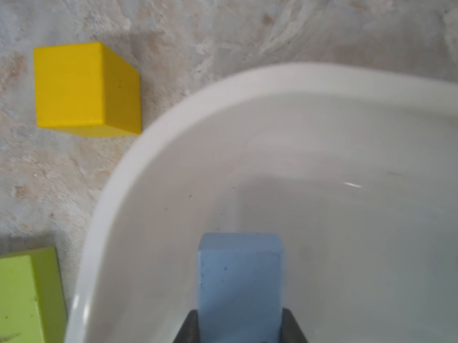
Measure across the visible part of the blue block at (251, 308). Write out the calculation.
Actual size ≈ 2.7 cm
Opposite edges: (198, 308), (281, 309)
Apparent size = √((281 - 198)² + (309 - 308)²) = 83 px
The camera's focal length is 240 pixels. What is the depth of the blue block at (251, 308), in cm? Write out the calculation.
Distance = focal length × actual size / apparent size = 240 × 2.7 / 83 = 7.8 cm
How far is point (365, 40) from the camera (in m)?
0.109
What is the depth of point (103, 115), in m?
0.096
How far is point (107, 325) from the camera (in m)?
0.066
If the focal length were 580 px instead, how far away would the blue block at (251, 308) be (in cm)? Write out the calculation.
Distance = focal length × actual size / apparent size = 580 × 2.7 / 83 = 18.9 cm
